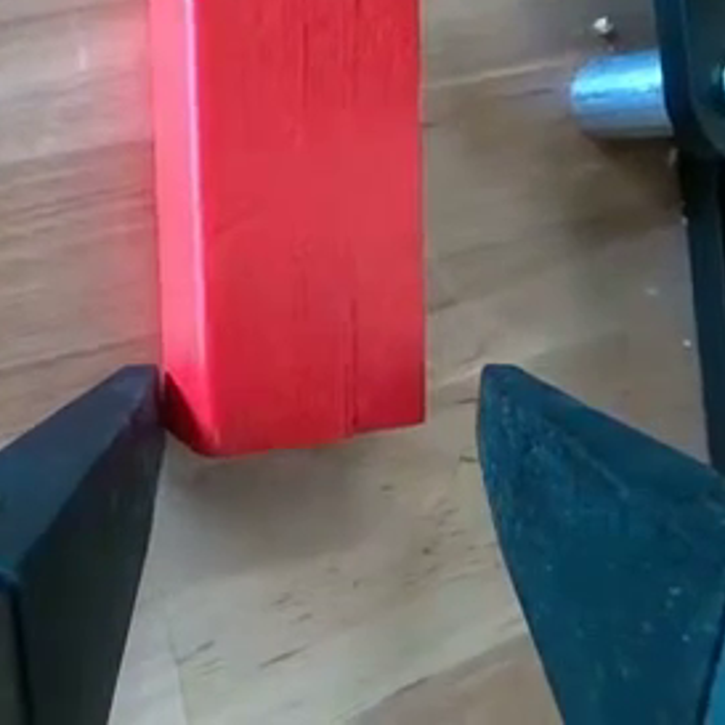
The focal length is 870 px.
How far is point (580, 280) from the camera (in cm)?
14.2
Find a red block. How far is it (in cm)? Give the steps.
Location: (282, 3)
Edges: (158, 188), (420, 183)
Apparent size = √((420 - 158)² + (188 - 183)²) = 262 px
Actual size ≈ 3.2 cm
Distance from the camera = focal length · actual size / apparent size = 870 · 3.2 / 262 = 10.6 cm
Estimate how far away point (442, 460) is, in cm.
13.3
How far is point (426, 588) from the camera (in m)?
0.132
